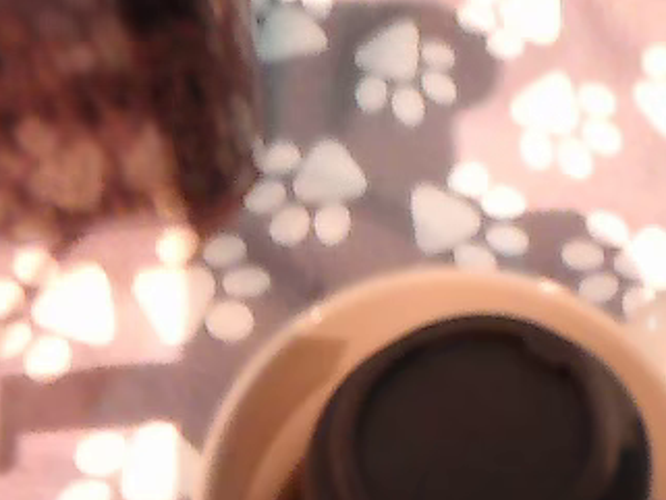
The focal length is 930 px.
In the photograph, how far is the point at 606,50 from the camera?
27.1 cm

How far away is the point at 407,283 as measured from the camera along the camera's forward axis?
0.157m

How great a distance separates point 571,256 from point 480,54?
2.66 inches

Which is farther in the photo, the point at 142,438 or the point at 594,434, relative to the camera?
the point at 142,438

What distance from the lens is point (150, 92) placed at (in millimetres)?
202

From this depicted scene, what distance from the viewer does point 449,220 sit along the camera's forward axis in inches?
9.75

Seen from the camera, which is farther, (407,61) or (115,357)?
(407,61)

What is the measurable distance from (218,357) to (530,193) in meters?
0.093

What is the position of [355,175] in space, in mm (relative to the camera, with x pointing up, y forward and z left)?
(20, 253, -6)

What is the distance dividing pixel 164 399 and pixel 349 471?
5.76 inches

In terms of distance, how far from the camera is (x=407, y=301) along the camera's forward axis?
6.24 inches

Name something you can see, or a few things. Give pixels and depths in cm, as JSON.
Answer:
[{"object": "coffee cup", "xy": [241, 471], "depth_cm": 15.5}, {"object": "dark coffee capsule", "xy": [478, 471], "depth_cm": 8.5}]

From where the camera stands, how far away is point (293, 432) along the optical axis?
166 mm

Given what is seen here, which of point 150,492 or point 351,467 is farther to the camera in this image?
point 150,492

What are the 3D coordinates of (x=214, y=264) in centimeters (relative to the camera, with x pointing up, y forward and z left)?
(-0.4, 24.2, 3.0)

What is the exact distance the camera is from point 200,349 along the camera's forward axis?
0.232 metres

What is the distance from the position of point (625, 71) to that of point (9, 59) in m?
0.168

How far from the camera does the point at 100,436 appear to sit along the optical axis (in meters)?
0.223
